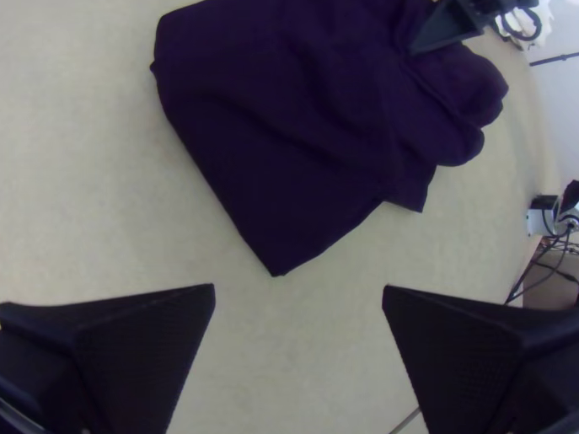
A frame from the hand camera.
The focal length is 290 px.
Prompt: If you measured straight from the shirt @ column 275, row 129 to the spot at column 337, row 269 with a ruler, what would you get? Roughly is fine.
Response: The 3D distance between the shirt @ column 275, row 129 and the spot at column 337, row 269 comes to 133 mm.

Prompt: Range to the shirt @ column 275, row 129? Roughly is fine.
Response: The distance between the lens and the shirt @ column 275, row 129 is 220 mm.

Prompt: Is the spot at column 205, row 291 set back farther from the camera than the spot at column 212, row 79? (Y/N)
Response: N

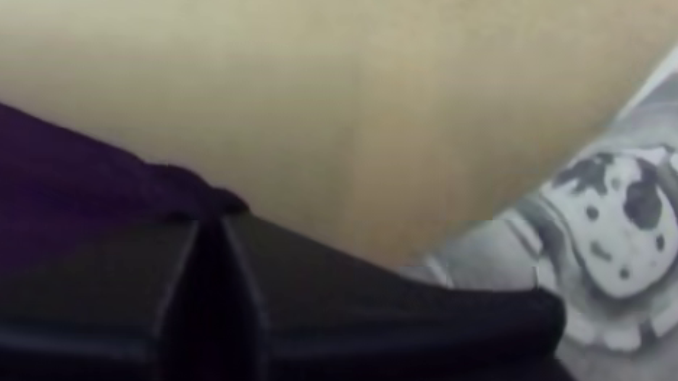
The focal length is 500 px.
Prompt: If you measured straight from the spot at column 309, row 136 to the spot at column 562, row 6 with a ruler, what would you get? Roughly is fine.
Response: The 3D distance between the spot at column 309, row 136 and the spot at column 562, row 6 comes to 137 mm.

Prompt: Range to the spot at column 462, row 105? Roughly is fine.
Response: The distance between the lens and the spot at column 462, row 105 is 208 mm.

